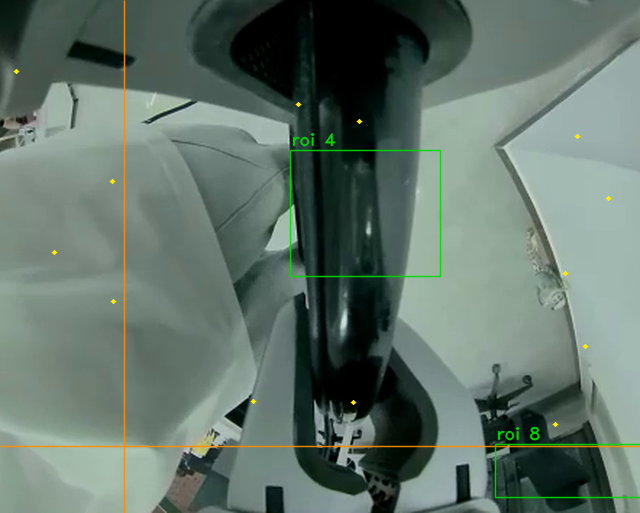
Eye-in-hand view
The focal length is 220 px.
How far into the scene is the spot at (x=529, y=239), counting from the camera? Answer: approx. 78.3 centimeters
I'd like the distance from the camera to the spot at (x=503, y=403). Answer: approx. 125.2 centimeters
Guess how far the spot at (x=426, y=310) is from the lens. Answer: approx. 117.2 centimeters
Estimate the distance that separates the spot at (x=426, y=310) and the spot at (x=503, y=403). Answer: approx. 120.9 centimeters
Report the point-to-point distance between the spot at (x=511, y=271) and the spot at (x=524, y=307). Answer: approx. 29.7 centimeters
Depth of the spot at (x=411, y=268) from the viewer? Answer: approx. 107.6 centimeters
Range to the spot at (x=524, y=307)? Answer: approx. 94.8 centimeters
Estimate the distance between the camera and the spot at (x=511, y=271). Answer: approx. 88.8 centimeters
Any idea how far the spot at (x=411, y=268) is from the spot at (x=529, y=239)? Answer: approx. 61.0 centimeters
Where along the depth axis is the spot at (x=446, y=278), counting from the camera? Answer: approx. 103.6 centimeters
